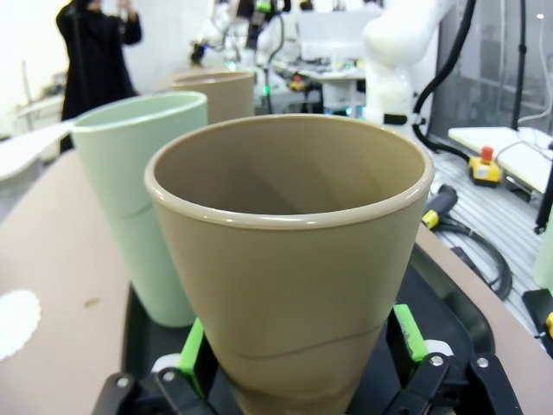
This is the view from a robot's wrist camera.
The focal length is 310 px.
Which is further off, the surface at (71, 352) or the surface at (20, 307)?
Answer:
The surface at (20, 307) is further.
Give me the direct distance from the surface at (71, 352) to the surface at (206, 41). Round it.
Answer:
Best guess: 203 cm.
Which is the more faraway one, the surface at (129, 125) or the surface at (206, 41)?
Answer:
It would be the surface at (206, 41).
